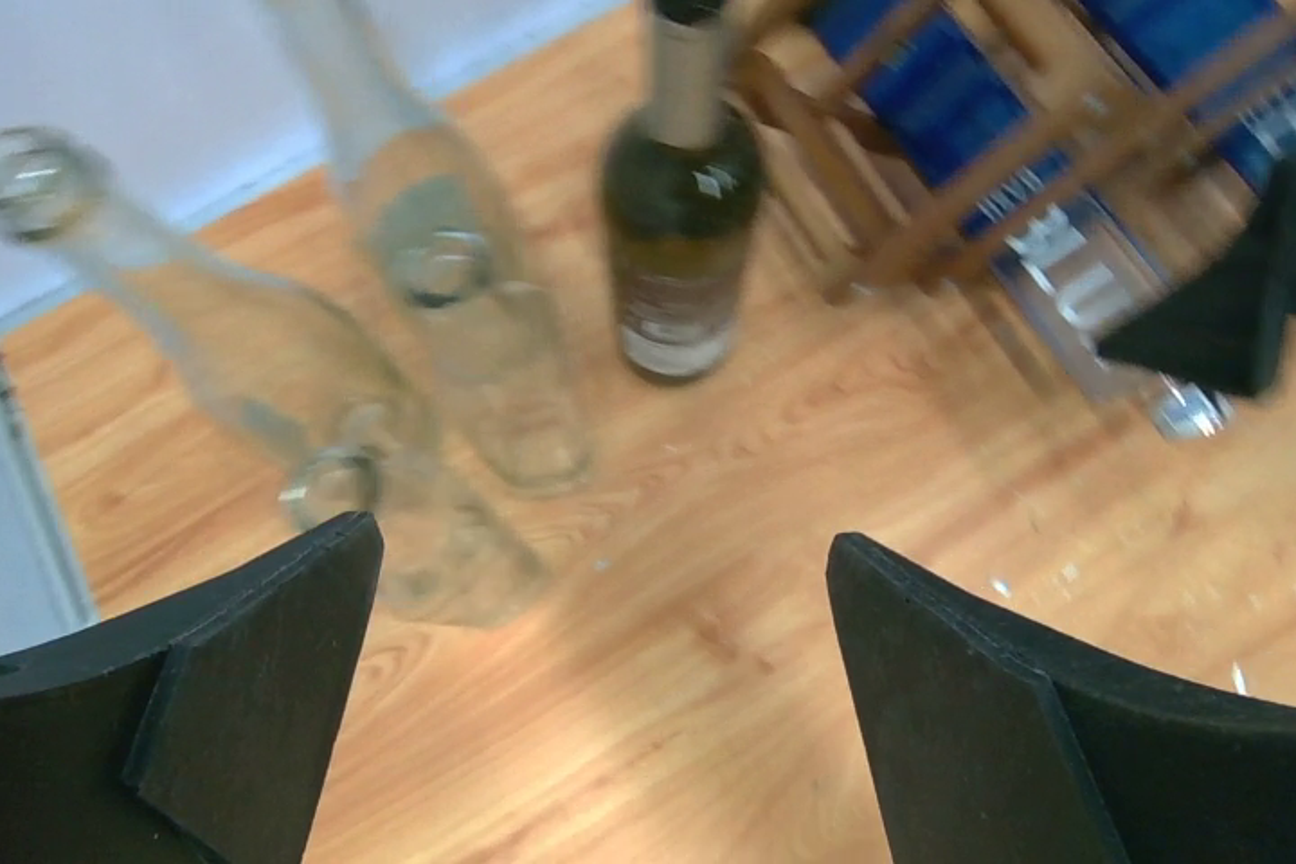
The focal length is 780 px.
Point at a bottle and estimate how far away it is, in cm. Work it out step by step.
Pixel: (683, 171)
Edges: (602, 191), (762, 191)
Size in the image = 762 − 602 = 160 px
Actual size ≈ 6.5 cm
Distance = focal length × actual size / size in the image = 780 × 6.5 / 160 = 31.7 cm
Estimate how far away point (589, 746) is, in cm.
44.3
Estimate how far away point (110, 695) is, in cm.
7.1
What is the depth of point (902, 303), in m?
0.497
